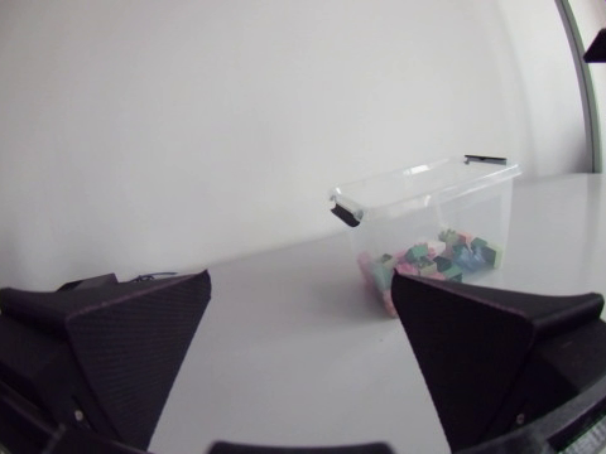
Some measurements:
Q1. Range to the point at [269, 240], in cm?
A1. Roughly 77.9 cm.

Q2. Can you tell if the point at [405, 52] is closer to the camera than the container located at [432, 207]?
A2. no

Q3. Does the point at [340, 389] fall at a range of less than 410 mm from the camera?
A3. yes

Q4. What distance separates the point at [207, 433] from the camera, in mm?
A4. It's 253 mm away.

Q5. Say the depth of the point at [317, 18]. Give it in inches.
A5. I'd estimate 24.6 in.

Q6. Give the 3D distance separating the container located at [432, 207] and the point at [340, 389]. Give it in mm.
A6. Looks like 238 mm.

